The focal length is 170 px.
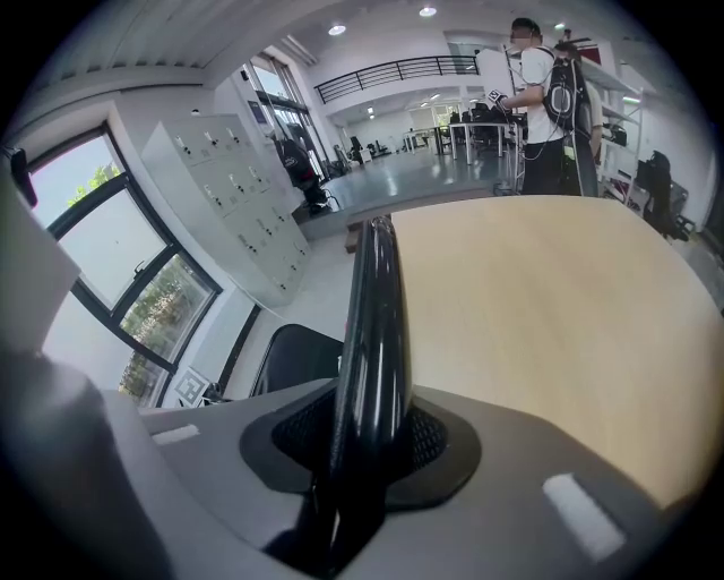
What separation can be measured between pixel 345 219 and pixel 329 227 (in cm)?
24.7

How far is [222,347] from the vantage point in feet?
4.236

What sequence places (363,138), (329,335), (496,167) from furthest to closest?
(363,138), (496,167), (329,335)

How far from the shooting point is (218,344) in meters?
1.267

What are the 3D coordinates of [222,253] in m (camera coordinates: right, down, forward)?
(-1.144, -0.331, 1.173)

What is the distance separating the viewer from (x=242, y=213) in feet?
3.763

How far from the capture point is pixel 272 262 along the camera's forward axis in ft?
4.735

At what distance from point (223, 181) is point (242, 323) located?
4.258ft

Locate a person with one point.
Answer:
[541, 91]

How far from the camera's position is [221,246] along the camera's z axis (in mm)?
1125

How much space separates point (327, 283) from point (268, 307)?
2.280 feet

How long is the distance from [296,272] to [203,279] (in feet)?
3.263

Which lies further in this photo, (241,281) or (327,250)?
(327,250)

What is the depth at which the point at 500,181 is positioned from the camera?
1.439 metres

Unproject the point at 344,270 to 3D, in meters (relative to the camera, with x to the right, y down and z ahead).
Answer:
(-0.161, -0.225, 1.658)

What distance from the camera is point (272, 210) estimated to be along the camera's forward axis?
146.8 centimetres

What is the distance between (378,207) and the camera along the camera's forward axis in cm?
191.5

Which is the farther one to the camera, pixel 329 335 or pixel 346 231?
pixel 346 231
